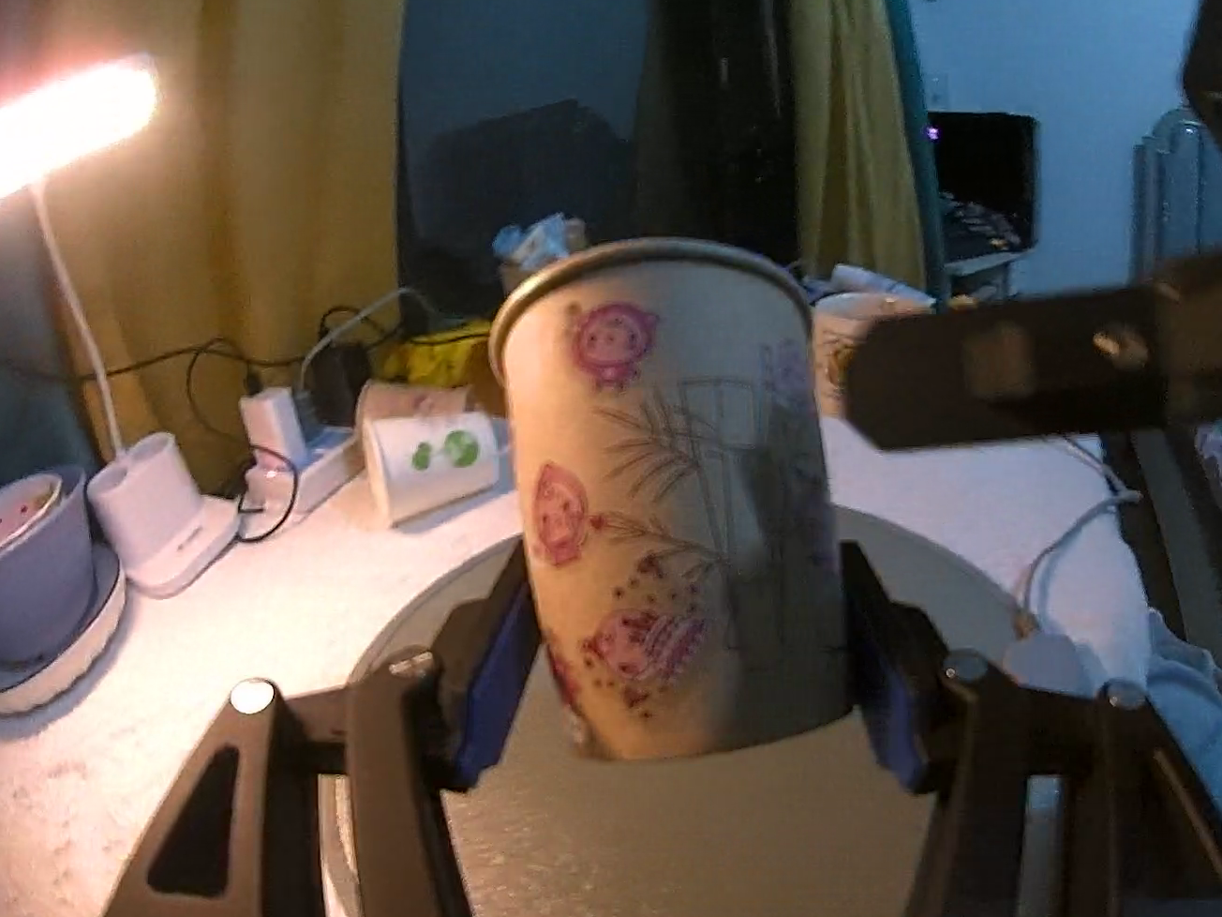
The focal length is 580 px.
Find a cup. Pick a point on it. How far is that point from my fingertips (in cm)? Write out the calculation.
Where the fingertips would meet: pixel (682, 562), depth ≈ 13.1 cm
Cup: pixel (653, 373), depth ≈ 8.9 cm
Forward = object depth - fingertip depth = 8.9 - 13.1 = -4.2 cm
Right of the fingertips ≈ -0.4 cm
Down from the fingertips ≈ -4.1 cm
Distance = √(forward² + right² + down²) = √((-4.2)² + (-0.4)² + (-4.1)²) = 5.9 cm
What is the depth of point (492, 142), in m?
0.715
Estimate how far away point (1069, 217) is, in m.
1.721
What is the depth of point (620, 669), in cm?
7.8
